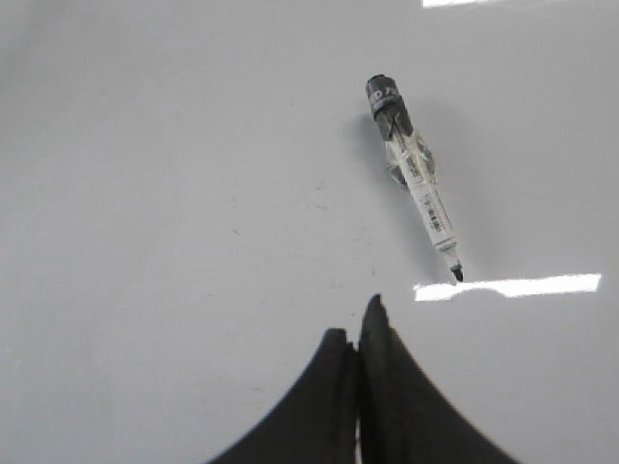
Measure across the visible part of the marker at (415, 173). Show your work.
Physical size ≈ 12.6 cm
Edges: (369, 81), (460, 263)
Apparent size = √((460 − 369)² + (263 − 81)²) = 203 px
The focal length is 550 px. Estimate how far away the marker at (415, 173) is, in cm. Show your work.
Depth = focal length × physical size / apparent size = 550 × 12.6 / 203 = 34.1 cm
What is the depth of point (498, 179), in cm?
35.8
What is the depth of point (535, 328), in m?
0.343
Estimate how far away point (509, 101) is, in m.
0.365
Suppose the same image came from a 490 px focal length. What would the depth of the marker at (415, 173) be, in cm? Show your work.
Depth = focal length × physical size / apparent size = 490 × 12.6 / 203 = 30.4 cm
